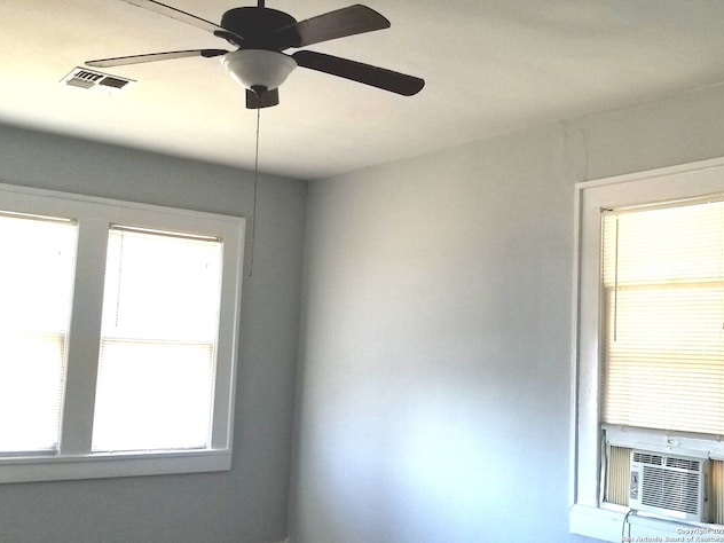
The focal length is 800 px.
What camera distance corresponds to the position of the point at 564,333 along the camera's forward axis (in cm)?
361

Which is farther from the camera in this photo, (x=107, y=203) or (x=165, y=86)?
(x=107, y=203)

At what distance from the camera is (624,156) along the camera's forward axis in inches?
137

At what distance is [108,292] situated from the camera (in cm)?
453

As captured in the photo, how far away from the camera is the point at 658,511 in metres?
3.18

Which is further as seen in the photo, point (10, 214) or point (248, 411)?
point (248, 411)

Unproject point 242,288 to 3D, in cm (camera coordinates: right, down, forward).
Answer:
(-75, 10, 502)

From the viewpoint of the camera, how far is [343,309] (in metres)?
4.94

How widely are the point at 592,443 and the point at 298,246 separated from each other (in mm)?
2515

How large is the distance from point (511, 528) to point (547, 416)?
0.57 metres

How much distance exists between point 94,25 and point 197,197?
2076mm

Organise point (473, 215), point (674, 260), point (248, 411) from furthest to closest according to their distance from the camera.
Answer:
point (248, 411)
point (473, 215)
point (674, 260)

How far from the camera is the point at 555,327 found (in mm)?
3655

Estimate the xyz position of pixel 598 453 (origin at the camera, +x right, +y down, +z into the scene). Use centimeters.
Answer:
(101, 78, 342)

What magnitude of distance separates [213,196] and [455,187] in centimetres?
158

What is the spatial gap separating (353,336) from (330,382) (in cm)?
35

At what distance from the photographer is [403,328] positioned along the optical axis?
4476mm

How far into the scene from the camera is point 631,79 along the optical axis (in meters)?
3.19

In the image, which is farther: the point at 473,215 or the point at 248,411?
the point at 248,411

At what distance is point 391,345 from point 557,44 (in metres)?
2.15

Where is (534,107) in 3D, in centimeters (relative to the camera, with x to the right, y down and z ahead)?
(77, -74, 358)

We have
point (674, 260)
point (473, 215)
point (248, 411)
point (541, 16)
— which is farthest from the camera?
point (248, 411)

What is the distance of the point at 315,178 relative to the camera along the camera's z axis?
5.23 m
